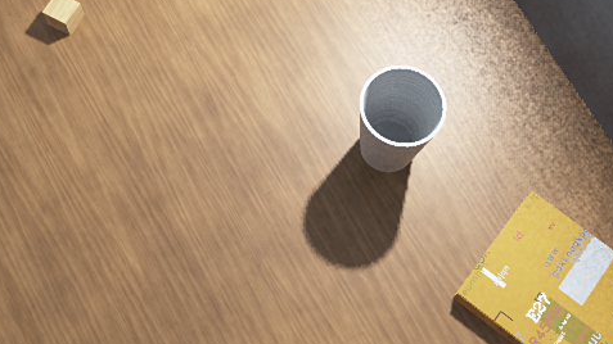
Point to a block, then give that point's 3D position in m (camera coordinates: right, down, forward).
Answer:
(63,13), at (-0.231, -0.152, 0.926)

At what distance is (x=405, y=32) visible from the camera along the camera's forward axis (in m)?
0.97

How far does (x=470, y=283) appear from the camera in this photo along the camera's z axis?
0.87 meters

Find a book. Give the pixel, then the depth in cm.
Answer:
(575, 306), 86.7 cm

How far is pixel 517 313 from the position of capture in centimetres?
86.2

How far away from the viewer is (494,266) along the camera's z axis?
87.5cm

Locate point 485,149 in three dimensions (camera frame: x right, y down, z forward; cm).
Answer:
(17.6, -2.2, 93.1)

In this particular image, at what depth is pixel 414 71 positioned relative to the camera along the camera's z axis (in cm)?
83.7

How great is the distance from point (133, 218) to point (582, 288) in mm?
420

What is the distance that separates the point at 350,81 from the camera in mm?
946

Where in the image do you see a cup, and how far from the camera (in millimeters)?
[399, 116], 915 millimeters

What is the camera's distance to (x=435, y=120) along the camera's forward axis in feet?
2.79

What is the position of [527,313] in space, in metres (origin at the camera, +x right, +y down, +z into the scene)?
(0.201, 0.129, 0.862)

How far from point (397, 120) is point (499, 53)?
0.14 metres

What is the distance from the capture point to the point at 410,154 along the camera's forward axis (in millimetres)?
852
